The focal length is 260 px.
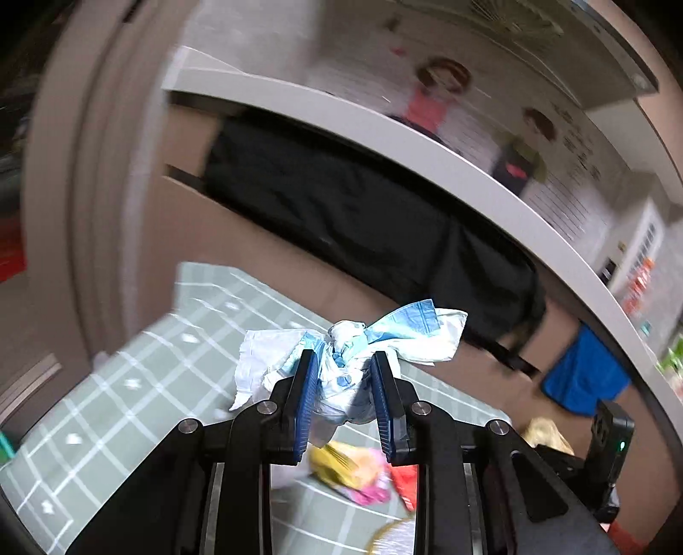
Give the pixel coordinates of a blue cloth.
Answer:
[585, 376]

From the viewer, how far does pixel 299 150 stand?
35.4 centimetres

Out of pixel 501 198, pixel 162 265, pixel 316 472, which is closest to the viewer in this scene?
pixel 316 472

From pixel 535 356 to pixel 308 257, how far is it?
462mm

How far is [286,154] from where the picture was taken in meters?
0.359

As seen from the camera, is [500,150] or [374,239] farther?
[500,150]

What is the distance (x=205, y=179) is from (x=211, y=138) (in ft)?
0.258

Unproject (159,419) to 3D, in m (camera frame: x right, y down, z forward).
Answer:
(-0.177, 0.128, 0.185)

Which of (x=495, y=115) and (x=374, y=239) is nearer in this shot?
(x=374, y=239)

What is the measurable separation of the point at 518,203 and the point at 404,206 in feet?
0.551

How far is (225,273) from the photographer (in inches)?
17.07

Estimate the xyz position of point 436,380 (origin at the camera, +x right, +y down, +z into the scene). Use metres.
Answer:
(0.171, 0.168, 0.438)

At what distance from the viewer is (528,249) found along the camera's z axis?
0.311 m

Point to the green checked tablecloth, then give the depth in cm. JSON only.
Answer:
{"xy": [127, 384], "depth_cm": 18.9}

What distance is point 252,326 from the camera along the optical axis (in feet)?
1.177

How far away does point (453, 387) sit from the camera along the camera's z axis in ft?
1.471

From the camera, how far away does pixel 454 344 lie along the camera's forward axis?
14.1cm

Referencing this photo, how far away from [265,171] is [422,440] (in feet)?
1.345

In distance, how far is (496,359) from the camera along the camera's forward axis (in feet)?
1.353
